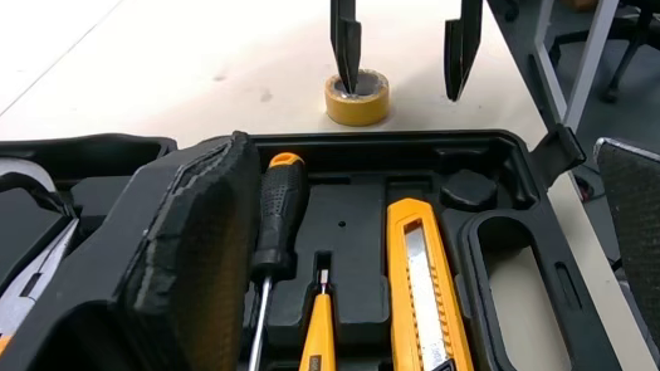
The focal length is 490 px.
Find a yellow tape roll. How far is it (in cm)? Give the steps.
Location: (363, 107)
Edge pixels: (325, 101), (388, 95)
Apparent size = sqrt((388 - 325)^2 + (101 - 95)^2) = 63 px
True size: about 4.3 cm
Depth = focal length * true size / apparent size = 490 * 4.3 / 63 = 33.4 cm
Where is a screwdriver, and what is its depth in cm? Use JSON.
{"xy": [286, 188], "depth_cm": 25.2}
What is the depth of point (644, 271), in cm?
8.3
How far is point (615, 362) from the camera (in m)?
0.18
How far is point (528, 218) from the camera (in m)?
0.24
